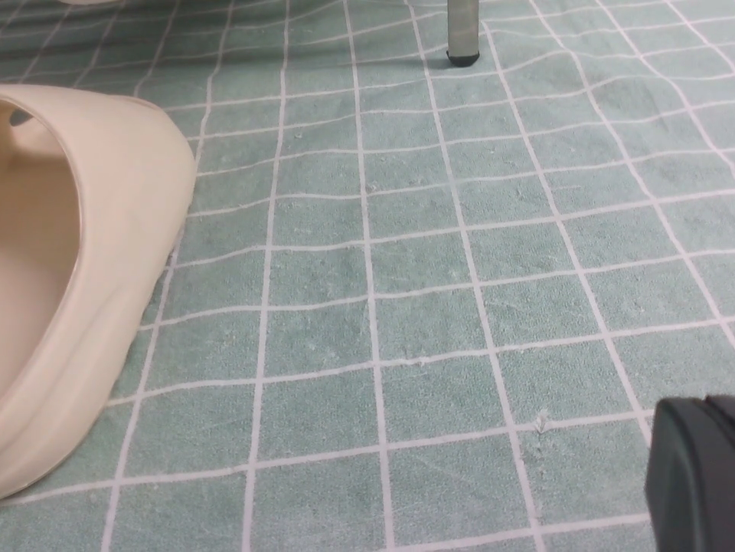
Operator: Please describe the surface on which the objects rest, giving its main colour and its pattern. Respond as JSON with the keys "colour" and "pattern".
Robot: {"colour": "green", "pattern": "grid of pale lines"}
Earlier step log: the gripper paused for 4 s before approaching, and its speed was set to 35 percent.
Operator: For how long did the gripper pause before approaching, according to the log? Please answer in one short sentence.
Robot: The gripper paused for 4 s before approaching.
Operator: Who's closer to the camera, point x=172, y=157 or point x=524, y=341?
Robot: point x=524, y=341
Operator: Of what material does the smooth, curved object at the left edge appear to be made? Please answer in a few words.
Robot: Apparently moulded plastic.
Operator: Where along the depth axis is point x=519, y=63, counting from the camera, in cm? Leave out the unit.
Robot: 45.6
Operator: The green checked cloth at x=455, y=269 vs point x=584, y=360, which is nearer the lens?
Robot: point x=584, y=360
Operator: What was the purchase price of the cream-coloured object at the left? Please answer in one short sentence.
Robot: The purchase price cannot be determined from the photo.
